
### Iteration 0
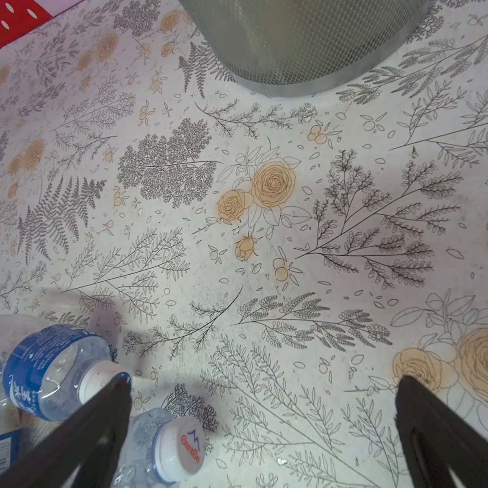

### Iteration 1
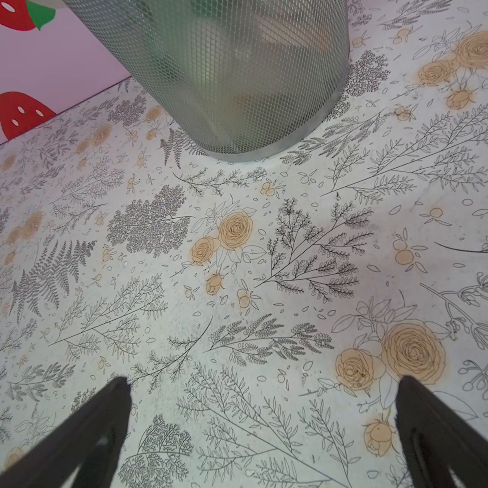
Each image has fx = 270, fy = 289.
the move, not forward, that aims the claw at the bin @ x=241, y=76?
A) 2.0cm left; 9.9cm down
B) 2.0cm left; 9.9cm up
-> B)
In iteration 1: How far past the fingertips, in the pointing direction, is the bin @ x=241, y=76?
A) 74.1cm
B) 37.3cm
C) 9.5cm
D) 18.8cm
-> D)
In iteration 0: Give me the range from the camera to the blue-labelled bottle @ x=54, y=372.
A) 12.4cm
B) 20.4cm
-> B)
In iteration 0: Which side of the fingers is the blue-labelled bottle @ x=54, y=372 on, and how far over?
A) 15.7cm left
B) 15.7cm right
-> A)
